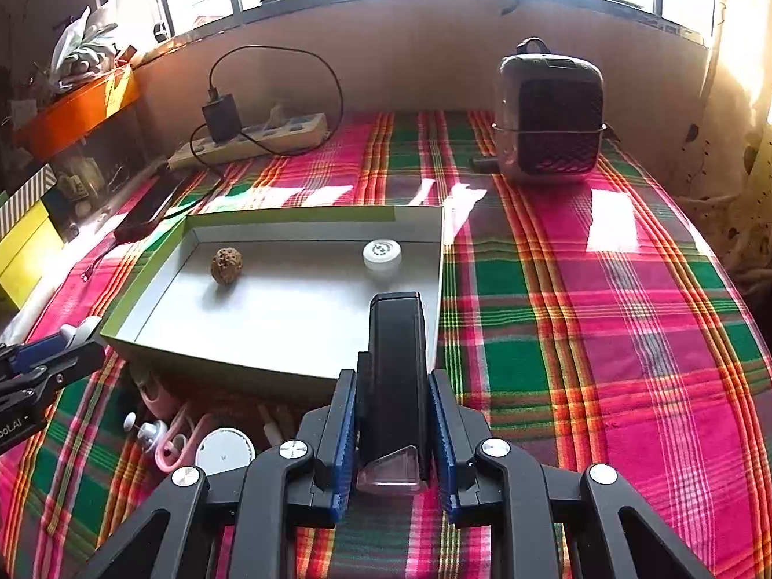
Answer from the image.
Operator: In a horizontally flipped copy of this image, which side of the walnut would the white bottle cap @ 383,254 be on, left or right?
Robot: left
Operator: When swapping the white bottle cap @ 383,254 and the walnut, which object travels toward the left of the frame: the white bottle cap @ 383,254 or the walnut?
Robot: the white bottle cap
